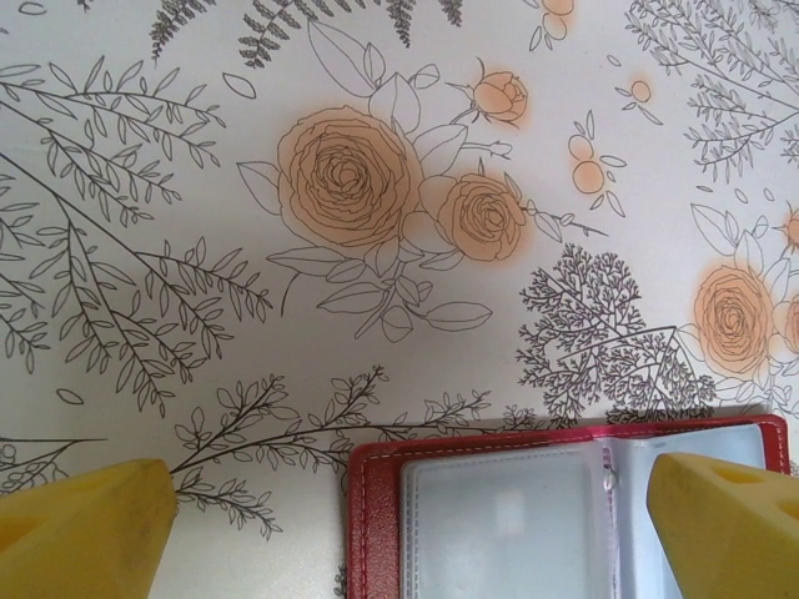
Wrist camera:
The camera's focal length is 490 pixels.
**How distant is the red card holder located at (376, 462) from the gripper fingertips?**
0.031 m

